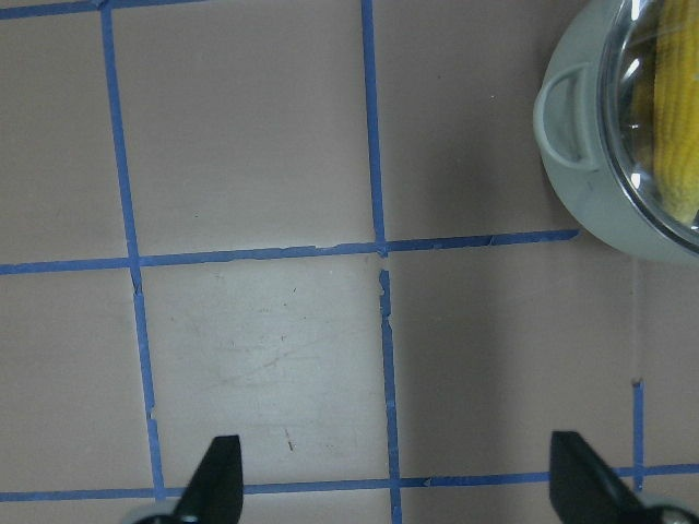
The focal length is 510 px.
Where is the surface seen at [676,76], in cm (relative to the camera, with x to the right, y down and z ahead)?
(23.9, -13.8, 37.2)

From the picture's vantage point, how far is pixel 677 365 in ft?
1.584

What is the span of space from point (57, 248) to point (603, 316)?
526mm

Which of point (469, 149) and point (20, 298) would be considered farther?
point (20, 298)

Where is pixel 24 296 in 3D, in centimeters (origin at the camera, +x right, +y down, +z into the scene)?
(-32.1, 3.2, 49.4)

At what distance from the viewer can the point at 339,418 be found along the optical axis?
498 millimetres

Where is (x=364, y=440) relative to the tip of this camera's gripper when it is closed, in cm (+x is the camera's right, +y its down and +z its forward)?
(-0.1, 11.7, 34.0)

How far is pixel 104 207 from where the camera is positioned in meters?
0.482

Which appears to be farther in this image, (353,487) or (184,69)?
(353,487)

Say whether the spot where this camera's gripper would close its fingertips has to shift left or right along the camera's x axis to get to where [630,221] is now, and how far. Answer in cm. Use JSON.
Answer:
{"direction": "right", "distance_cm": 18.0}

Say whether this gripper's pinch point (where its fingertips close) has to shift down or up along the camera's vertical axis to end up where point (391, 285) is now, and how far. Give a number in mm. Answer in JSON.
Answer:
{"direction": "up", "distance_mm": 37}

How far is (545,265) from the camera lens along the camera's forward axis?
0.475m

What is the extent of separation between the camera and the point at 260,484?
1.670 ft

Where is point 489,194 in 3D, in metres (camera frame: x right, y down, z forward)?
(0.127, -0.064, 0.469)

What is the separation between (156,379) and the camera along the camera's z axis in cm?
50.0

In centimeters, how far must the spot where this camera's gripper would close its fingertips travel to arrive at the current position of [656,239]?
28.2

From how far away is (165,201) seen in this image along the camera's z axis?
47.9cm

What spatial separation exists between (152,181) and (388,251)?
9.13 inches

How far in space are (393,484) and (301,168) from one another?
322 mm

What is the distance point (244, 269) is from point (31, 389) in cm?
25.0

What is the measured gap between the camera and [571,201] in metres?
0.414

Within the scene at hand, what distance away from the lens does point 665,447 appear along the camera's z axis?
0.493m

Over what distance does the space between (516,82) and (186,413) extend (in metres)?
0.444

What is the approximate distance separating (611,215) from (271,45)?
0.322 m
